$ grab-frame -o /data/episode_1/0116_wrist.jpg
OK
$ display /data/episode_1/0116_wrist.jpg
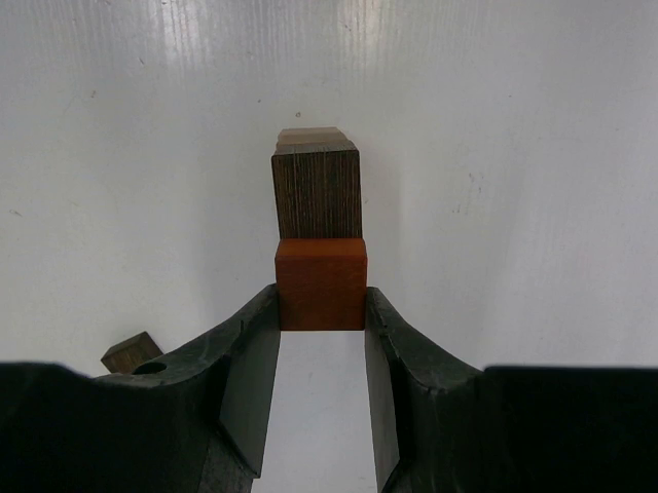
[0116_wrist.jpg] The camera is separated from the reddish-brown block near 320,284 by 13.3 cm.
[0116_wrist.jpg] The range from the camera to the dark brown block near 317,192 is 13.7 cm.
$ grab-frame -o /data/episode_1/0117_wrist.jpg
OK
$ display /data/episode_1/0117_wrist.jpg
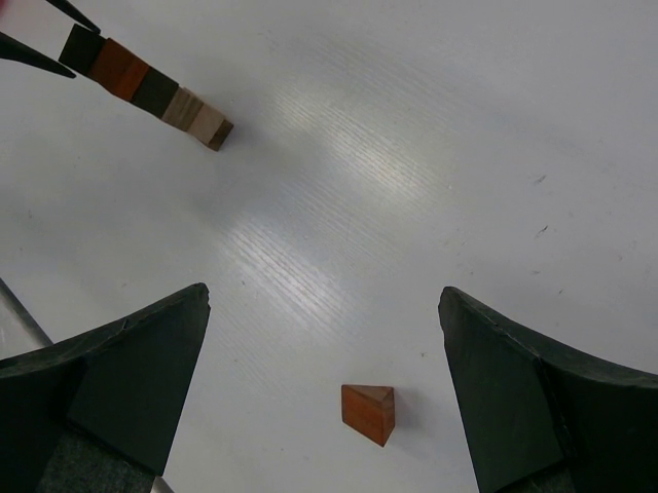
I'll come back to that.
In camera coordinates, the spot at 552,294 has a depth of 27.5 cm.
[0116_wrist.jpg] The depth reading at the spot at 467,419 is 3.9 cm.
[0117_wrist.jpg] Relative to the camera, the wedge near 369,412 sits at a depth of 28.2 cm.
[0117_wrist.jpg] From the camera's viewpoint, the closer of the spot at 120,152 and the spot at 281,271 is the spot at 281,271.
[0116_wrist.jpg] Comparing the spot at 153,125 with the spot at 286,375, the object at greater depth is the spot at 286,375.
